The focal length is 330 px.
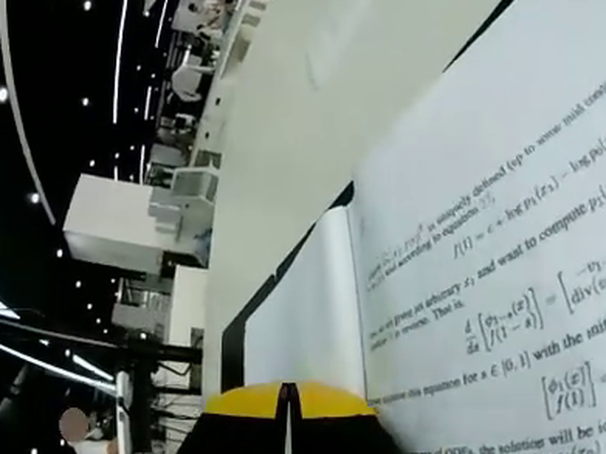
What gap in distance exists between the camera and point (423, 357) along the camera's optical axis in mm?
73

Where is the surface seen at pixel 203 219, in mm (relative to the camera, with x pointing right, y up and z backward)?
(-1108, 92, -3553)

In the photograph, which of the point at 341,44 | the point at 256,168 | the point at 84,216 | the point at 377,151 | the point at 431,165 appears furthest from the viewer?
the point at 84,216

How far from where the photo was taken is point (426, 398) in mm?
68

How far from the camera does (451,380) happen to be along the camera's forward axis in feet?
0.21

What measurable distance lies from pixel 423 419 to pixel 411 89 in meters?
0.12

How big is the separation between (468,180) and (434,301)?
0.03 m

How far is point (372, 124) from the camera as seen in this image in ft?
0.48

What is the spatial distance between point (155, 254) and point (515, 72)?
4395 mm

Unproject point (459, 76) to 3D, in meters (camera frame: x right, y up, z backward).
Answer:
(0.045, 0.043, -0.079)

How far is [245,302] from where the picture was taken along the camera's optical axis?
29.7 centimetres

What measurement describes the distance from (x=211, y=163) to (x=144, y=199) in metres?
1.64

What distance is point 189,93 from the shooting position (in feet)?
13.51

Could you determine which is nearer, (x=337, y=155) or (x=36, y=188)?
(x=337, y=155)

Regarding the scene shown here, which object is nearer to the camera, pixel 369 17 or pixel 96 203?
pixel 369 17

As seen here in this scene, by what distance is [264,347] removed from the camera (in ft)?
0.69

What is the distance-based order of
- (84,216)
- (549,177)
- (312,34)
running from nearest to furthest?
(549,177)
(312,34)
(84,216)

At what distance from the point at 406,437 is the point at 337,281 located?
6.5cm

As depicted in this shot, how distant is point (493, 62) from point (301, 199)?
0.16 m

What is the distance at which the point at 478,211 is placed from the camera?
69 mm

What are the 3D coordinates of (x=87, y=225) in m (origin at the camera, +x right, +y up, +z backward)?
(-2.860, 0.049, -3.686)

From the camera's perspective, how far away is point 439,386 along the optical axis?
2.60 inches

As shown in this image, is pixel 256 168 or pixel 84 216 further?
pixel 84 216
